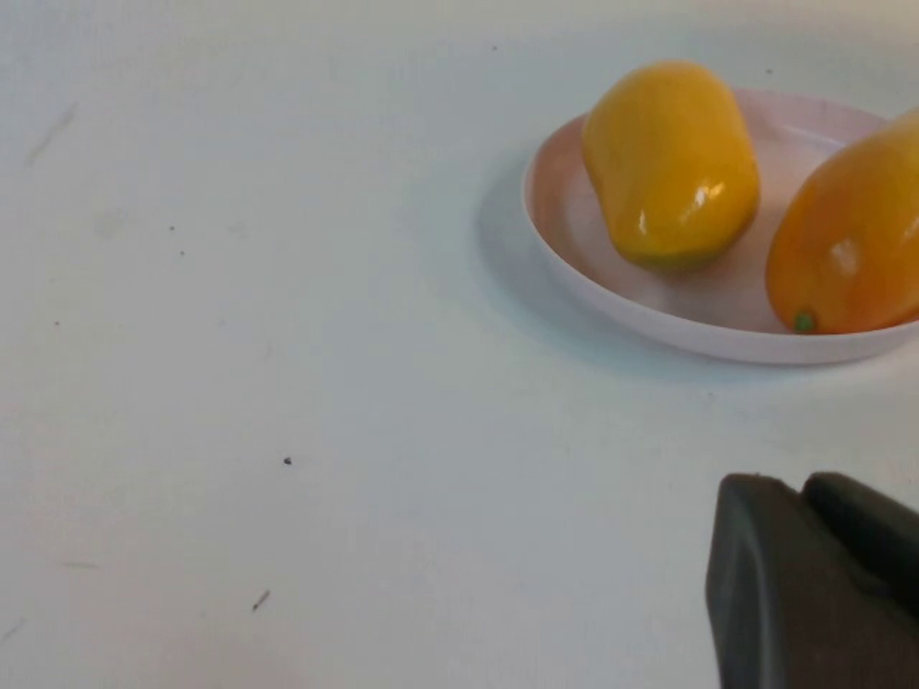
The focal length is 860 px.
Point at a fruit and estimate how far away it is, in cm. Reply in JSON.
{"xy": [665, 139], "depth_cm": 30.5}
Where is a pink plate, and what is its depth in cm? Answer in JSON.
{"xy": [712, 312], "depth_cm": 32.2}
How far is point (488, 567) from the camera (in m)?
0.251
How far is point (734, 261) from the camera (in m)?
0.342
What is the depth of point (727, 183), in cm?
29.8
